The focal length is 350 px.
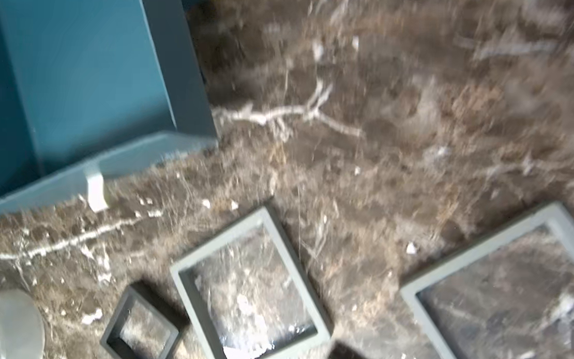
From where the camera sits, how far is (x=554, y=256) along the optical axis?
257 millimetres

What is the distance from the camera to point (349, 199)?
292 mm

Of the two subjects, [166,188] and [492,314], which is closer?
[492,314]

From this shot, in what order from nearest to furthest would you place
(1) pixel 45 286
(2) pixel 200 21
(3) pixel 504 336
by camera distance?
1. (3) pixel 504 336
2. (2) pixel 200 21
3. (1) pixel 45 286

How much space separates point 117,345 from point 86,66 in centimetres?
25.1

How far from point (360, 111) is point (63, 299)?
36.5 centimetres

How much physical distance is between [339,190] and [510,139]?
0.121 metres

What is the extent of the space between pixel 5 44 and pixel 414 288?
1.241ft

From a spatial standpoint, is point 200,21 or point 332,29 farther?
point 200,21

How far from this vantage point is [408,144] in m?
0.282

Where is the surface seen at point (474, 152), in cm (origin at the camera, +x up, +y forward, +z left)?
(1.7, 27.1, -13.3)

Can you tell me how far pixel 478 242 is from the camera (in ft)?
0.838

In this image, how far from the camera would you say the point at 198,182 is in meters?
0.326

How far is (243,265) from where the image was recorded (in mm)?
312

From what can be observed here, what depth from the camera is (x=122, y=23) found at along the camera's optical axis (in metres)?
0.255

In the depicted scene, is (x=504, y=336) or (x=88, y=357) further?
(x=88, y=357)

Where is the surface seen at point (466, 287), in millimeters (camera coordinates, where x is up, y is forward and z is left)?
(-74, 269, -128)

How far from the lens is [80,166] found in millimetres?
203

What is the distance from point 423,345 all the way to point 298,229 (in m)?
0.123

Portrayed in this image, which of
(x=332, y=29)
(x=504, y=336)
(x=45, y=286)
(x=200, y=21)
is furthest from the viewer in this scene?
(x=45, y=286)

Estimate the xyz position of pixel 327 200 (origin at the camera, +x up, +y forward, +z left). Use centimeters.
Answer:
(-1.7, 29.6, -3.1)

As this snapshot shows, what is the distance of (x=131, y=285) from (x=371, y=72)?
281mm

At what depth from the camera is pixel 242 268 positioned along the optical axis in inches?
12.30
